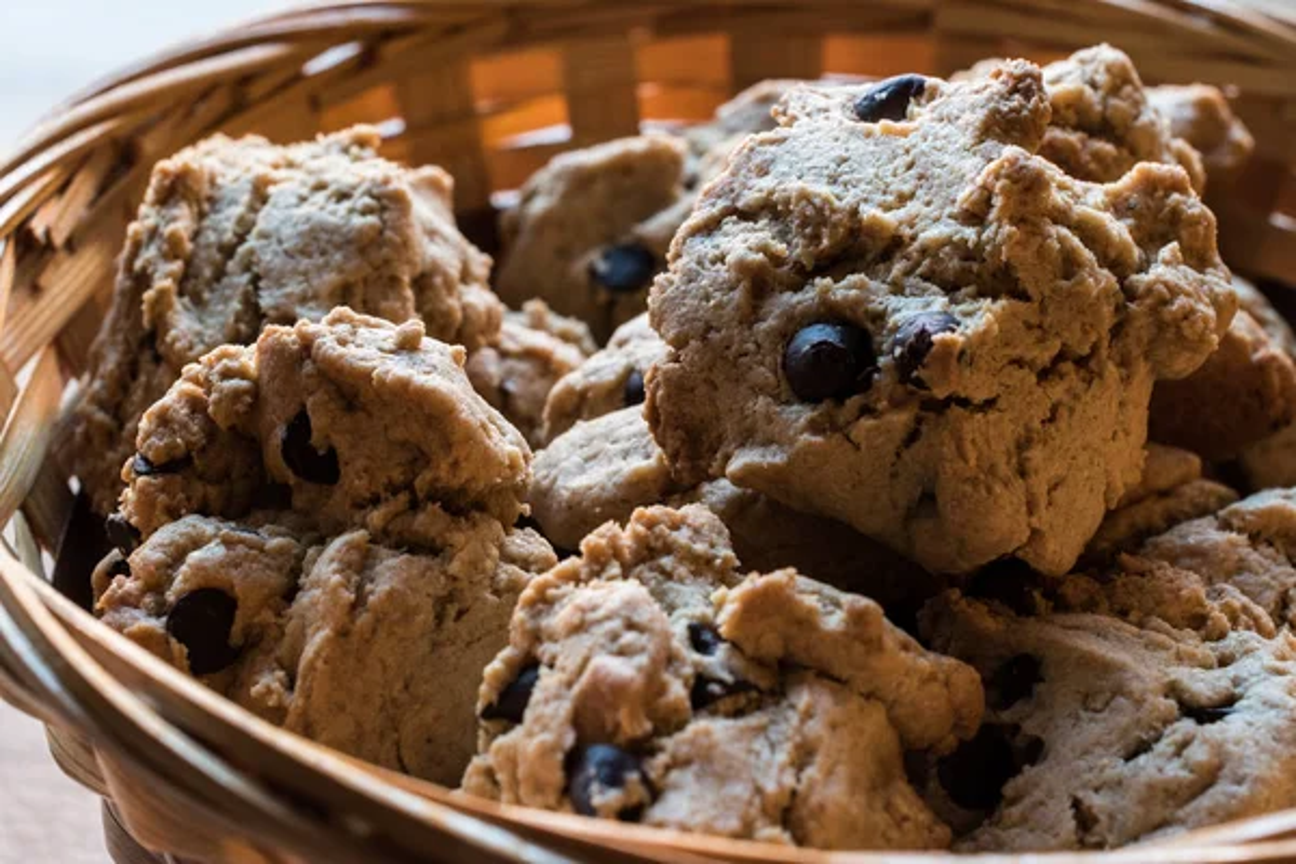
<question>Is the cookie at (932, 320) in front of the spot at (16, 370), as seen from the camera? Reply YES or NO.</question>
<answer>YES</answer>
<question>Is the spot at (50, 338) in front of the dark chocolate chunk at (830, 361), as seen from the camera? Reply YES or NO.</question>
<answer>NO</answer>
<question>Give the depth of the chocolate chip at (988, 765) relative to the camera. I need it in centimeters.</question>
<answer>Estimated at 20.6 centimeters.</answer>
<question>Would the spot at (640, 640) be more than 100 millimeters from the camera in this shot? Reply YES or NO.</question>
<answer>YES</answer>
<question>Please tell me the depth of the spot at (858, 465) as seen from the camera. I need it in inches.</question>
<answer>About 8.2 inches.</answer>
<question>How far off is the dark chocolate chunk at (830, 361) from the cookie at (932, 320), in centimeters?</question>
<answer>About 1.1 centimeters.</answer>
